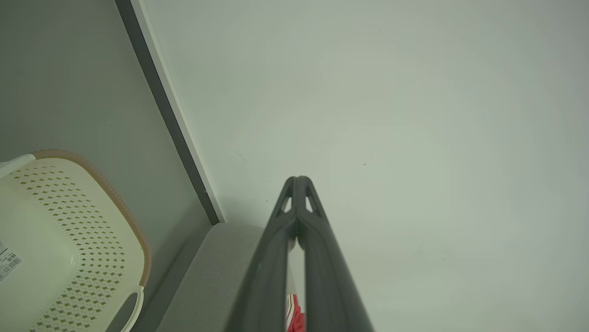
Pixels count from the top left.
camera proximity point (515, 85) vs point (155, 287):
Point (515, 85).
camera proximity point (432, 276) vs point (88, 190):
Point (88, 190).
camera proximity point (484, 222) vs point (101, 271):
Point (101, 271).
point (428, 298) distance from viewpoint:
930 mm.
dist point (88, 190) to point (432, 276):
1098 mm.
